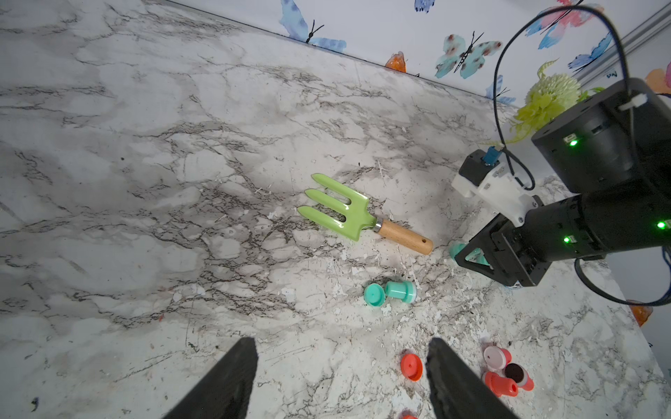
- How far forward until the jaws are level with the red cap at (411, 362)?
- 11.6 cm
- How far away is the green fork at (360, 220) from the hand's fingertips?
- 23.6 cm
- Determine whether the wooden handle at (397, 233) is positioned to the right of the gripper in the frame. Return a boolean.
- true
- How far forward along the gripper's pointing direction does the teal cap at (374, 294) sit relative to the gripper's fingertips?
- 15.8 cm
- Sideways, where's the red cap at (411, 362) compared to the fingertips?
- 8.8 cm to the right
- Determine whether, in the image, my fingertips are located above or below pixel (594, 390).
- above
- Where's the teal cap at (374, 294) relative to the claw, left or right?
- right
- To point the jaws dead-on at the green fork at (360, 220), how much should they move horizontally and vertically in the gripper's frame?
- 3.0 cm to the right, 6.7 cm down
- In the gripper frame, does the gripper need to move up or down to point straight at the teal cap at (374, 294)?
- down
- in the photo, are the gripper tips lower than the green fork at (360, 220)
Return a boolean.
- true
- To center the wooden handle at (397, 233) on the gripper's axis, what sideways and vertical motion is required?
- 7.9 cm to the right, 7.8 cm down
